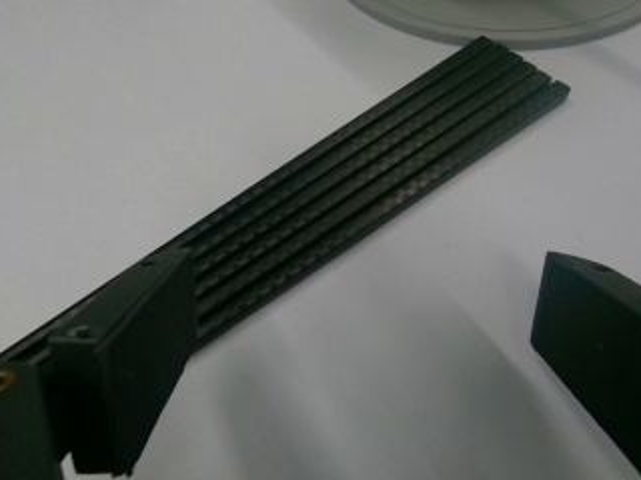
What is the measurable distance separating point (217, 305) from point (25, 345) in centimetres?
5.2

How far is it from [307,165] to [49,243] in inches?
3.31

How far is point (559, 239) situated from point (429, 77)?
0.072m

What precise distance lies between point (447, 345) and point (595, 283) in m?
0.044

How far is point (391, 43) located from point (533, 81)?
0.056 metres

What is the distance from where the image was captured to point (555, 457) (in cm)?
9.8

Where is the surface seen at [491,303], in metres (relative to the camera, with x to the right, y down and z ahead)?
(0.046, 0.017, 0.117)

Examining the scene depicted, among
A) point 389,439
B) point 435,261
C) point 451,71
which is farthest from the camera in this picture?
point 451,71

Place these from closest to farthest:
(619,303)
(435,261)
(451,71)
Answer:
(619,303)
(435,261)
(451,71)

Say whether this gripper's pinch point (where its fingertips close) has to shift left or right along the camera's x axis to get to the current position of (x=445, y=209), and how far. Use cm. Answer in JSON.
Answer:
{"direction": "right", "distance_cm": 2.9}

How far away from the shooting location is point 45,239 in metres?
0.135

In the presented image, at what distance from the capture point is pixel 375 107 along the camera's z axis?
150 mm

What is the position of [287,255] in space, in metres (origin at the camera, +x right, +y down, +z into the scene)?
(-0.009, 0.004, 0.124)

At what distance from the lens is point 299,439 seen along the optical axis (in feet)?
0.338

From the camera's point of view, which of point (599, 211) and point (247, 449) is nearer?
point (247, 449)

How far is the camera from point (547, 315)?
8.7cm

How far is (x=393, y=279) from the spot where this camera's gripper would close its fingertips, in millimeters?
15

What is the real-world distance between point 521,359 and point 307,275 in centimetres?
6.0

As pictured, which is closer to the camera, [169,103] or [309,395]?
[309,395]

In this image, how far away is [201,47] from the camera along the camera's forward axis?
178mm

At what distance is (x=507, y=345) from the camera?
0.111 meters

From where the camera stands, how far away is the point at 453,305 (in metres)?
0.117

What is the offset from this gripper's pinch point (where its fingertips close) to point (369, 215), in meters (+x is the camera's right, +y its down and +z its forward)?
(0.006, -0.016, 0.018)

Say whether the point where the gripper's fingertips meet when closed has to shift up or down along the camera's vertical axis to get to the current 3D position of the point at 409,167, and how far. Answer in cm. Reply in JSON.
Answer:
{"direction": "up", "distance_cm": 3.1}

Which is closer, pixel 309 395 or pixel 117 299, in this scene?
pixel 117 299

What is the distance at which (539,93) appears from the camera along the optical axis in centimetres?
14.8

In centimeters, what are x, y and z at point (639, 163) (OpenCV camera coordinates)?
(10.1, -2.4, 13.6)
